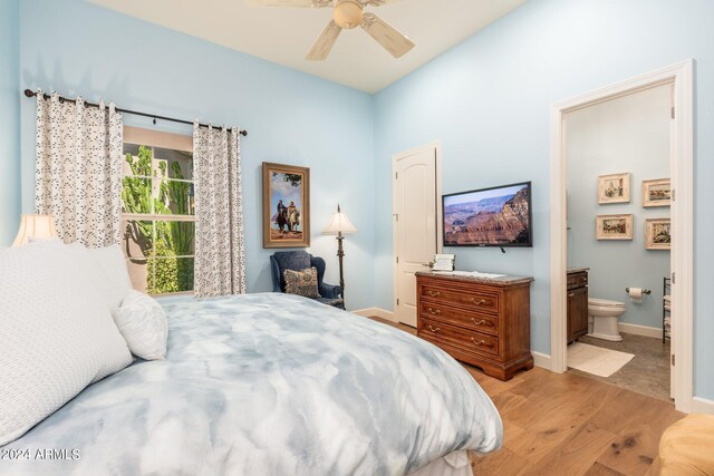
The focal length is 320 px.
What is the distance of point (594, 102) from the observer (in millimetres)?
2641

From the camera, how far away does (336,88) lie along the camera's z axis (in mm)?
4645

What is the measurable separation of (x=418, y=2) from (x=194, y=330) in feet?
10.9

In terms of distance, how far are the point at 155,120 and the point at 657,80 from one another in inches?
172

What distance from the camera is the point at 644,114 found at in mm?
3877

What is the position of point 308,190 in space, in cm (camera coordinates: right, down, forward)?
(-65, -64, 429)

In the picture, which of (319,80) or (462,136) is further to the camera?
(319,80)

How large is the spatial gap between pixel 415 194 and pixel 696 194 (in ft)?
8.65

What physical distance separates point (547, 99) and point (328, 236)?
2937mm

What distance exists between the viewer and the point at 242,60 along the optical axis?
153 inches

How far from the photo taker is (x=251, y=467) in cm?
81

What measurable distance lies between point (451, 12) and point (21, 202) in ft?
14.1

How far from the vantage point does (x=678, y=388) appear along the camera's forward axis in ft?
7.23

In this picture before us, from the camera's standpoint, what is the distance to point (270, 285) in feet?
13.2

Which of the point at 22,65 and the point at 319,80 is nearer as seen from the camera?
the point at 22,65

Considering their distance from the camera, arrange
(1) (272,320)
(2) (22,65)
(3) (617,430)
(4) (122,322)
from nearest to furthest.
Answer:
(4) (122,322), (1) (272,320), (3) (617,430), (2) (22,65)

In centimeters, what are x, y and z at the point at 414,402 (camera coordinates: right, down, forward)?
(20, 57, 111)

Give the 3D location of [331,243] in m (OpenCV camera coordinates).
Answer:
(-0.35, 0.08, 4.55)

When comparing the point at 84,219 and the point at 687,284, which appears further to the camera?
the point at 84,219

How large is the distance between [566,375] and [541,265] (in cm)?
96

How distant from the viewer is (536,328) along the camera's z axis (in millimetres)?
3029

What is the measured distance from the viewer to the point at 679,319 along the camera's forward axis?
2.19 metres

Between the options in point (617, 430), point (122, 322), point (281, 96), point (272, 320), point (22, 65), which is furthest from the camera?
point (281, 96)
